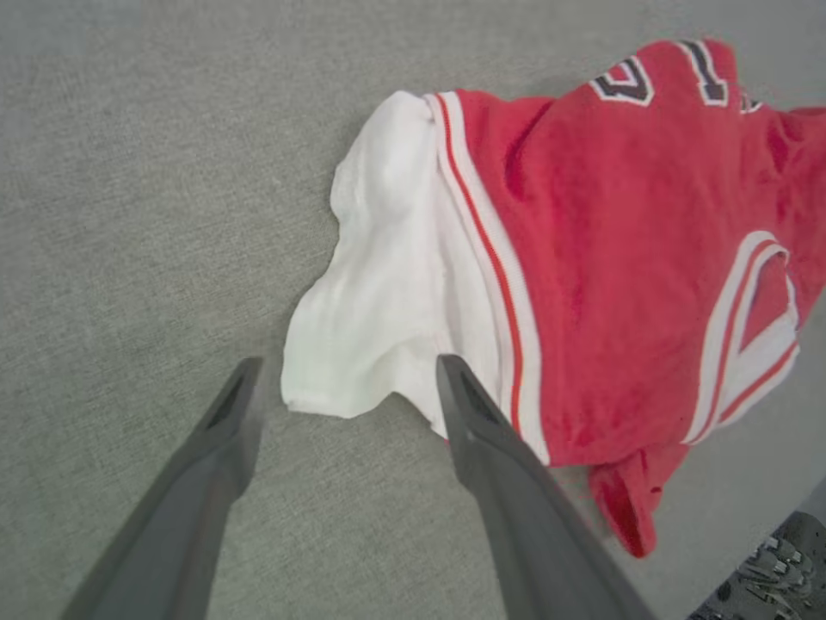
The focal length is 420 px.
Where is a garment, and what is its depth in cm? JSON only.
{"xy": [627, 257], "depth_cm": 16.8}
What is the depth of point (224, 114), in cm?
18.0
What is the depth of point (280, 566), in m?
0.155
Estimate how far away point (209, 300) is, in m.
0.162
